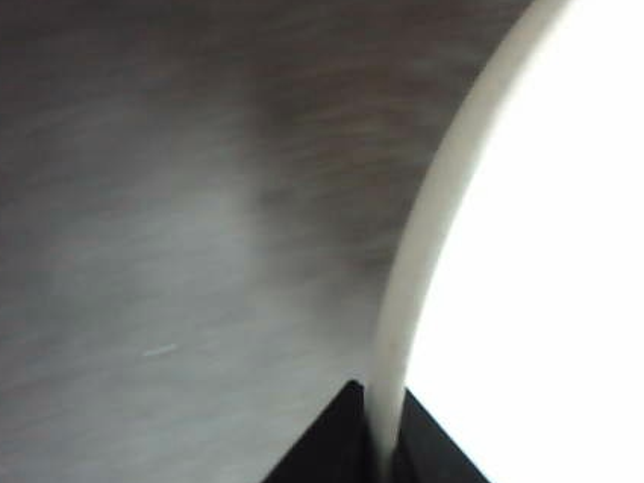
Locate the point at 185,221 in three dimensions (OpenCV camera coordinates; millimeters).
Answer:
(-33, -5, 173)

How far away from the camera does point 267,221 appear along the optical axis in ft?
0.600

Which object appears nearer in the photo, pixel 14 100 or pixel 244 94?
pixel 14 100

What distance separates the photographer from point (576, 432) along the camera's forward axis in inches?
6.65

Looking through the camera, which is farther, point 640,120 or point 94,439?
point 94,439

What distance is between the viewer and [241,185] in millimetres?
176

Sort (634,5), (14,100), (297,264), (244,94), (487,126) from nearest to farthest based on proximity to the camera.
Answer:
(487,126), (634,5), (14,100), (244,94), (297,264)

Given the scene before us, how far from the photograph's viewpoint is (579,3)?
8.7 cm

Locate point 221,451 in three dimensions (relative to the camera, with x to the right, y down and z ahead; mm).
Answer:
(-28, 60, 201)

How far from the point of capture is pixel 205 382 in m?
0.191

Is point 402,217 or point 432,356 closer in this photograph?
point 432,356

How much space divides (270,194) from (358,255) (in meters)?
0.035

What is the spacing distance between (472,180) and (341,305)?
0.119 m

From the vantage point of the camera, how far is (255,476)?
0.685 feet

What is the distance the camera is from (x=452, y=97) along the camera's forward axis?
195 mm

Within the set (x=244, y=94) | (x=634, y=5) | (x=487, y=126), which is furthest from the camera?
(x=244, y=94)

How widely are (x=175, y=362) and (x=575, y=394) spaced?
0.102m

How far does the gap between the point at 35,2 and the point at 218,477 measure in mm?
134

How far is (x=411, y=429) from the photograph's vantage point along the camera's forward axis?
0.328 feet

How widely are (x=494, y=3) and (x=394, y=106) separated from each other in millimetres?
41

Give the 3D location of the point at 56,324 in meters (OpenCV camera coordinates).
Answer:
(-0.062, 0.019, 0.167)

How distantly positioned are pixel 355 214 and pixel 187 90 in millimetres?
58

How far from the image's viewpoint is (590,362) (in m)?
0.162
